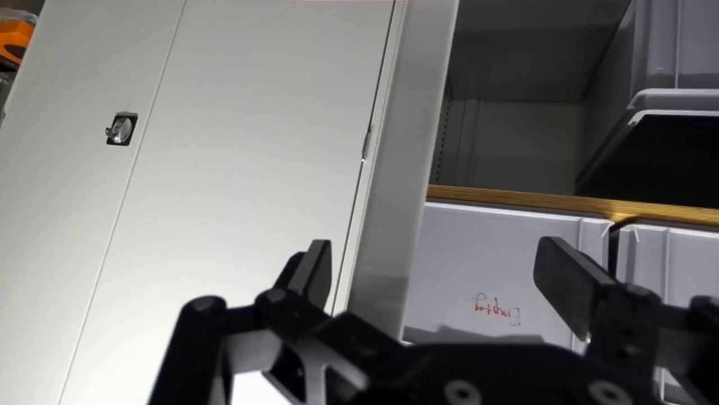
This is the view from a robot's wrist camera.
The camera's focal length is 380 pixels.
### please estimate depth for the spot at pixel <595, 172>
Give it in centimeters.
102.4 centimeters.

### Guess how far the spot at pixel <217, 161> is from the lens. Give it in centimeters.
91.6 centimeters.

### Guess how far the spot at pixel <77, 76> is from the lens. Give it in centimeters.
117.2 centimeters.

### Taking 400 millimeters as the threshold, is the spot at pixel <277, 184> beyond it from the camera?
Yes.

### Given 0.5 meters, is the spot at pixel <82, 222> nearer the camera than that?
No.

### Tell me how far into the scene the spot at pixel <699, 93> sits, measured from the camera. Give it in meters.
0.679 meters.

